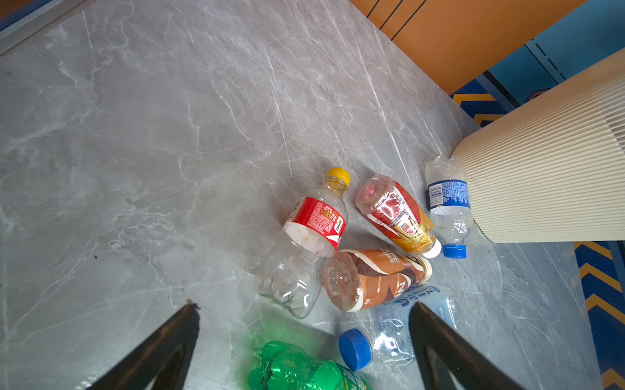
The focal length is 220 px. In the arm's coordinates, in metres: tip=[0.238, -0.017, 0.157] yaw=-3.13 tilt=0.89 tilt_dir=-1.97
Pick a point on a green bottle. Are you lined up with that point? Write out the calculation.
Green bottle: at (289, 370)
Spot straight below the gripper: (237, 291)
Gap right in the picture: about 0.037 m
Gap up in the picture: about -0.053 m
Picture right, in the arm's axes = (cos(yaw), sin(yaw)) = (cos(-3.13), sin(-3.13)) = (-1.000, -0.012)
Picture up, in the arm's axes = (-sin(yaw), cos(yaw)) = (0.012, -1.000)
Move = gap right * picture right + gap up * picture up = 0.037 * (-1.000, -0.012) + (-0.053) * (0.012, -1.000) = (-0.038, 0.053) m
New position = tip + move = (0.238, -0.017) + (-0.038, 0.053) = (0.200, 0.036) m
Distance to move = sqrt((-0.038)^2 + 0.053^2) = 0.065 m
Lined up (within 0.02 m)? 0.065 >= 0.02, so no
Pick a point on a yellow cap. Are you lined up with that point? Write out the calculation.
Yellow cap: at (337, 172)
Spot straight below the gripper: (237, 291)
Gap right in the picture: about 0.099 m
Gap up in the picture: about 0.123 m
Picture right, in the arm's axes = (cos(yaw), sin(yaw)) = (cos(-3.13), sin(-3.13)) = (-1.000, -0.012)
Picture up, in the arm's axes = (-sin(yaw), cos(yaw)) = (0.012, -1.000)
Move = gap right * picture right + gap up * picture up = 0.099 * (-1.000, -0.012) + 0.123 * (0.012, -1.000) = (-0.098, -0.124) m
New position = tip + move = (0.238, -0.017) + (-0.098, -0.124) = (0.140, -0.141) m
Distance to move = sqrt((-0.098)^2 + (-0.124)^2) = 0.158 m
Lined up (within 0.02 m)? 0.158 >= 0.02, so no
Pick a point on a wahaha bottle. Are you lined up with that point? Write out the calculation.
Wahaha bottle: at (289, 290)
Spot straight below the gripper: (237, 291)
Gap right in the picture: about 0.032 m
Gap up in the picture: about 0.004 m
Picture right, in the arm's axes = (cos(yaw), sin(yaw)) = (cos(-3.13), sin(-3.13)) = (-1.000, -0.012)
Picture up, in the arm's axes = (-sin(yaw), cos(yaw)) = (0.012, -1.000)
Move = gap right * picture right + gap up * picture up = 0.032 * (-1.000, -0.012) + 0.004 * (0.012, -1.000) = (-0.032, -0.004) m
New position = tip + move = (0.238, -0.017) + (-0.032, -0.004) = (0.206, -0.021) m
Distance to move = sqrt((-0.032)^2 + (-0.004)^2) = 0.032 m
Lined up (within 0.02 m)? 0.032 >= 0.02, so no
